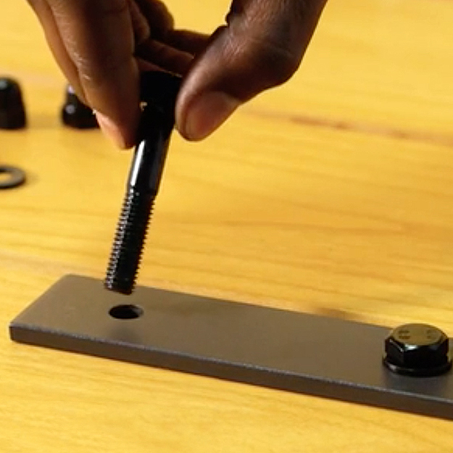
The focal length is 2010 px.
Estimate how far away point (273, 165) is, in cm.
62.9
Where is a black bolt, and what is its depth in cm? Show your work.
Location: (143, 179)
Edge pixels: (119, 292), (165, 73)
Span in the image = sqrt((165 - 119)^2 + (292 - 73)^2) = 224 px
Actual span ≈ 5.8 cm
Distance = focal length * actual span / span in the image = 2010 * 5.8 / 224 = 52.0 cm
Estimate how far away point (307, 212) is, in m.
0.589
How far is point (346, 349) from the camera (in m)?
0.503
